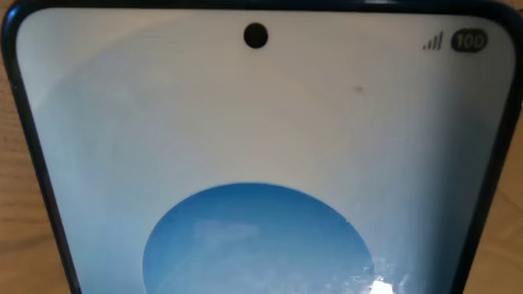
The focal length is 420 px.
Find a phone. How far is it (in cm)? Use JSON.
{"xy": [268, 131], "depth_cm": 6.6}
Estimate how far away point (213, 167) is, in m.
0.069
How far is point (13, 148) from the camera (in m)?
0.164
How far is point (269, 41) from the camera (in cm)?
6.0
